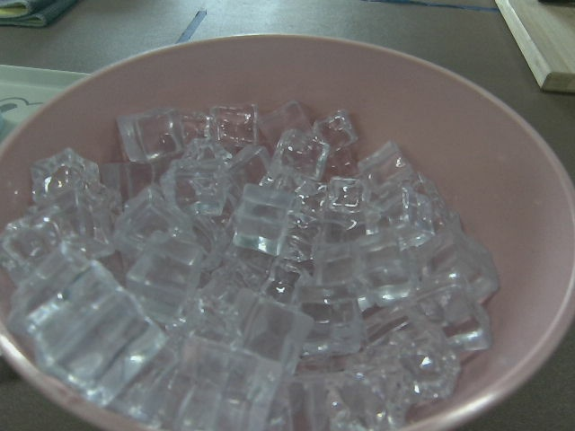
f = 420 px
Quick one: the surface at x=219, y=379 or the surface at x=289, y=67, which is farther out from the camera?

surface at x=289, y=67

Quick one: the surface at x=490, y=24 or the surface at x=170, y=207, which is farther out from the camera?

surface at x=490, y=24

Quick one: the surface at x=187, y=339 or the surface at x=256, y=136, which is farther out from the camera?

surface at x=256, y=136

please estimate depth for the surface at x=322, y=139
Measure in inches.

8.7

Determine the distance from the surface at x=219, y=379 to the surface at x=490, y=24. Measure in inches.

19.8

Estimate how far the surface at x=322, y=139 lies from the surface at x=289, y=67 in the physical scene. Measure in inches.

1.6

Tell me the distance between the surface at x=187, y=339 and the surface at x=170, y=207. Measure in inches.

2.7

